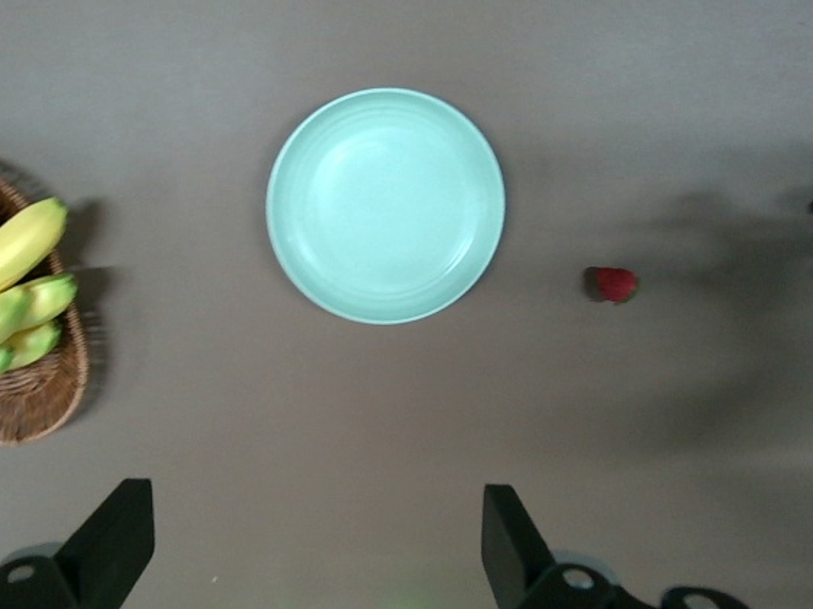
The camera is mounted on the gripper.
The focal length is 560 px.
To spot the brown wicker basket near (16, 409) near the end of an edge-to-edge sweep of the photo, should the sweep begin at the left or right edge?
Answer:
right
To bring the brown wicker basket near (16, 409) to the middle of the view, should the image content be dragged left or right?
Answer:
right
